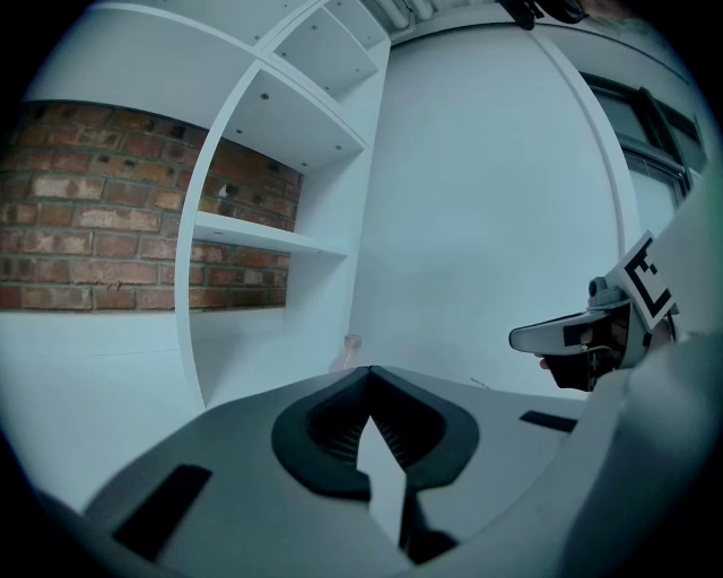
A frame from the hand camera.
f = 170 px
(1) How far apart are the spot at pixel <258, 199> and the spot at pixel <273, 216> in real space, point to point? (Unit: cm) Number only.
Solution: 7
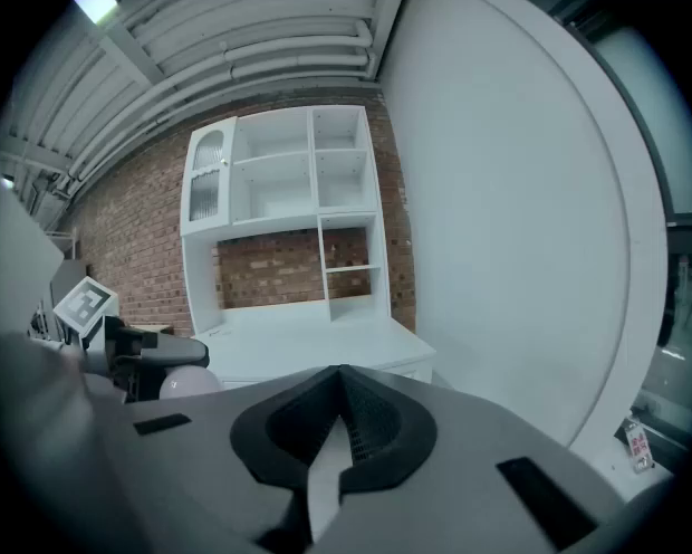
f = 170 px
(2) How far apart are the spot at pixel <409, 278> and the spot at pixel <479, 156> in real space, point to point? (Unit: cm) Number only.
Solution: 81
